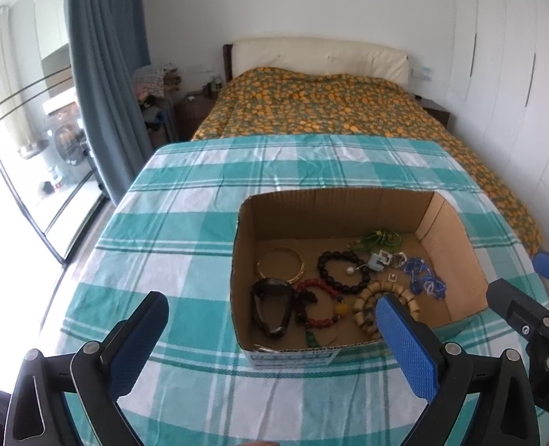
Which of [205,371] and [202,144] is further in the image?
[202,144]

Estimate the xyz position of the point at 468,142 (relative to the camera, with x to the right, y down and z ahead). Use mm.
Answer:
(1939, -807, 1824)

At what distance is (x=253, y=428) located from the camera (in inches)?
7.56

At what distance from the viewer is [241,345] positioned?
19.2 cm

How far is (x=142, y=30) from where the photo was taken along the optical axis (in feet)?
5.19

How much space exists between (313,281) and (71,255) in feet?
5.86

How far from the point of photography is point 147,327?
8.3 cm

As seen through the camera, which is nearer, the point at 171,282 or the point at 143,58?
the point at 171,282

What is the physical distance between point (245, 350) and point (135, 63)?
255.2 centimetres

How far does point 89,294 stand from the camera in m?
0.30

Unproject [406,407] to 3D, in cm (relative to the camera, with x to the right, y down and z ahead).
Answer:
(14.8, 20.6, 19.1)

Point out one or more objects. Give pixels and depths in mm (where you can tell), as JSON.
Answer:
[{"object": "red bead bracelet", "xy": [319, 303]}, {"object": "open cardboard box", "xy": [455, 235], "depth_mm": 273}, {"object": "tablecloth", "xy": [201, 215], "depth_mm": 429}, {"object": "orange-patterned cover", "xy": [325, 106], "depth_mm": 1629}, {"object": "black bangle", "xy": [270, 312]}, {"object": "gold bangle", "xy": [280, 265]}]

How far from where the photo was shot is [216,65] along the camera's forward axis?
1962 mm

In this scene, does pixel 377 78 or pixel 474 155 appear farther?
pixel 377 78

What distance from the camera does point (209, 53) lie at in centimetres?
187.1

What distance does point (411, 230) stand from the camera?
366mm

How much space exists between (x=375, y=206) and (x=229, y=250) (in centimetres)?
22.4

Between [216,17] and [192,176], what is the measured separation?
2.09 metres
